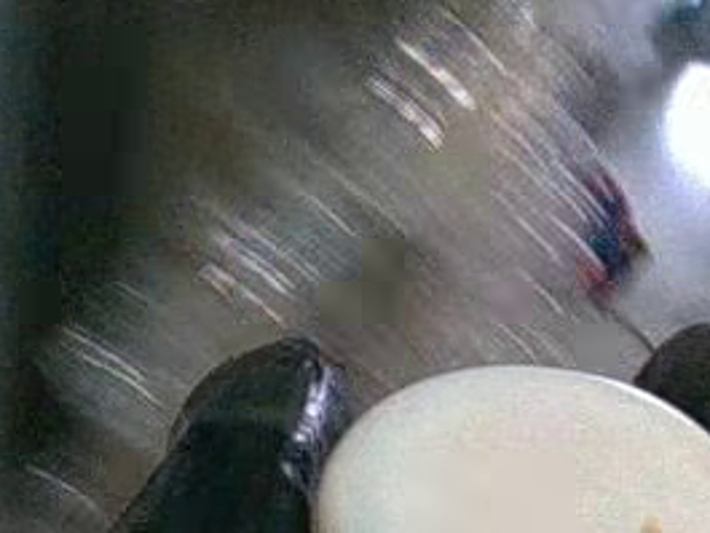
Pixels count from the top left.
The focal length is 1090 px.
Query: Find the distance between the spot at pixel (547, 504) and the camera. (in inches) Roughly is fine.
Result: ~3 in
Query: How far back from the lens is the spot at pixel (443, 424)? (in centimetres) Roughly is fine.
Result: ~7 cm
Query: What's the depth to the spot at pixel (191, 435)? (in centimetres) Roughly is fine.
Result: ~8 cm
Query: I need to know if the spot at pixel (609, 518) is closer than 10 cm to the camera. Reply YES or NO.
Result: YES
